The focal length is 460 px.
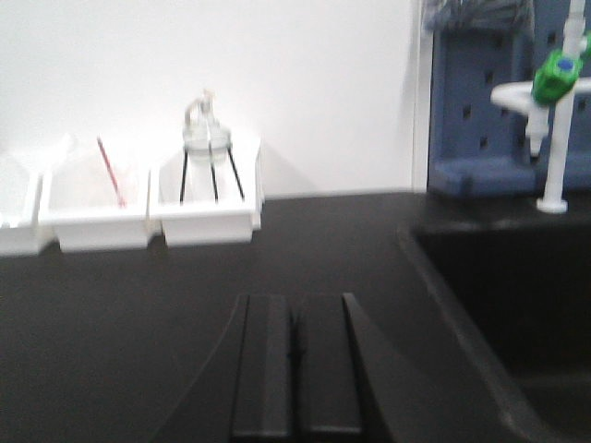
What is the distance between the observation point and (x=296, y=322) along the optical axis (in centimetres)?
10.5

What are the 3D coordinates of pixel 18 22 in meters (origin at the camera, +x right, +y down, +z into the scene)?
(-0.459, -0.307, 0.763)

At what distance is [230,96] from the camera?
0.827m

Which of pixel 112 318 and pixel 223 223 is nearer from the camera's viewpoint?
pixel 112 318

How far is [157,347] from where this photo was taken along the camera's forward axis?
462 millimetres

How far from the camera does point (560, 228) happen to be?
714mm

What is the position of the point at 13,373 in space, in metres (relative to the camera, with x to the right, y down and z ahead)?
(-0.265, 0.156, 0.432)

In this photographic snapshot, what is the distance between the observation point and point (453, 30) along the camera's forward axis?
2.421 ft

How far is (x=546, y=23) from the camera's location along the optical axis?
791mm

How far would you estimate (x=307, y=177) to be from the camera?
0.898 meters

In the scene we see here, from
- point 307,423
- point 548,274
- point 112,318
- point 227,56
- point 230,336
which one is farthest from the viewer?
point 227,56

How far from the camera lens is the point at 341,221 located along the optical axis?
765 mm

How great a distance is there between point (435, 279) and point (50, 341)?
17.38 inches

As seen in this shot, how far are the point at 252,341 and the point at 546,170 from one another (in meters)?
0.846

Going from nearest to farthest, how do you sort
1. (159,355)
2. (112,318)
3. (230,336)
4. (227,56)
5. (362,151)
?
(230,336) → (159,355) → (112,318) → (227,56) → (362,151)

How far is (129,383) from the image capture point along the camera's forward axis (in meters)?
0.415

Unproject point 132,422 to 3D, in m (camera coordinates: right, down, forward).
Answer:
(-0.131, 0.174, 0.371)

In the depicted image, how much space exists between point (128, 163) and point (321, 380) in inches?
31.58

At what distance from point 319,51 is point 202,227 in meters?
0.380

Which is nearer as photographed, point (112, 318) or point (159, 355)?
point (159, 355)

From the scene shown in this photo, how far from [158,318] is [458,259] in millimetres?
461

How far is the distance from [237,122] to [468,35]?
43.1cm
